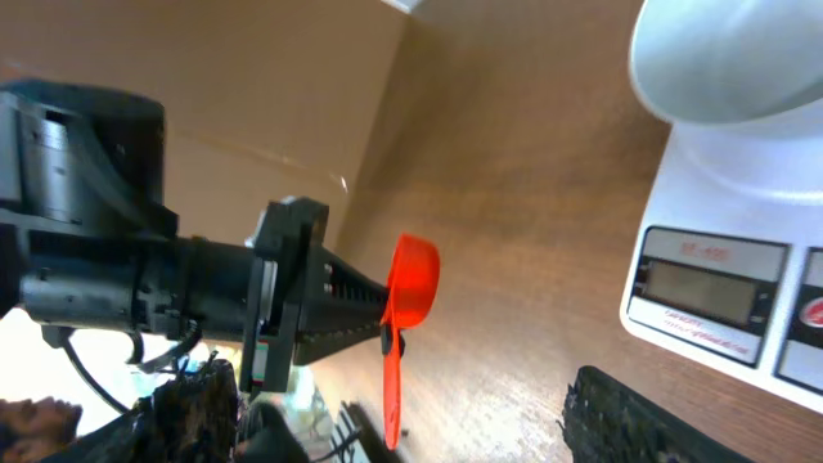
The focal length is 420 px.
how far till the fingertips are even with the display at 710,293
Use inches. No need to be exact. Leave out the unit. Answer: 4
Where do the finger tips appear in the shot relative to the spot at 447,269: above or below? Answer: below
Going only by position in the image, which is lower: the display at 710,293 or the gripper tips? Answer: the gripper tips
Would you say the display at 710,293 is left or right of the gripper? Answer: right
